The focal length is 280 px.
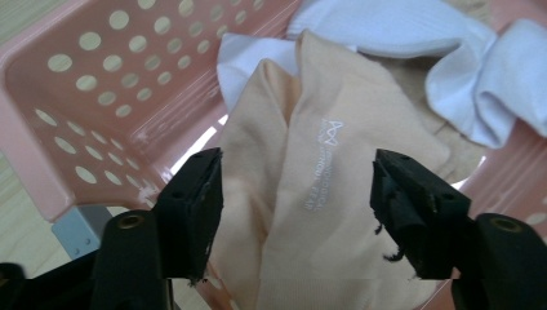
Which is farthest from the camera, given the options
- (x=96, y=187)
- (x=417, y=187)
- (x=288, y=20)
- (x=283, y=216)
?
(x=288, y=20)

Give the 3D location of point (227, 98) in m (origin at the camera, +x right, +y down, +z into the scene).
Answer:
(-0.025, -0.031, 0.154)

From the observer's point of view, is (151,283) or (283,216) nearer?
(151,283)

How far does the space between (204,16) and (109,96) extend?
0.07 m

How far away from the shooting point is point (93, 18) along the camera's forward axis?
0.11 m

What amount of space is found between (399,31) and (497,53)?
6.4 centimetres

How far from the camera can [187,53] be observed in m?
0.16

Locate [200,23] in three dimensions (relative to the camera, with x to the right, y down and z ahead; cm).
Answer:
(-4.1, -7.3, 15.5)

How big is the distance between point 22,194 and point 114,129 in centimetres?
7.7

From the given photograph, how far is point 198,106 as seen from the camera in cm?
18.2

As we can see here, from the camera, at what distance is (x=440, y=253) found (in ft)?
0.23

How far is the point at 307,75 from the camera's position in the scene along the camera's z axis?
0.13 m

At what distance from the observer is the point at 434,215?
67mm

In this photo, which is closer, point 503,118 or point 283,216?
point 283,216

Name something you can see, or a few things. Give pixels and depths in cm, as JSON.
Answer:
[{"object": "basket", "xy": [78, 97], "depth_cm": 13.2}]

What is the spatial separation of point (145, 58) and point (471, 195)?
0.20 meters

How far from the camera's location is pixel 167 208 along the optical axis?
69mm

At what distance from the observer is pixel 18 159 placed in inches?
3.63
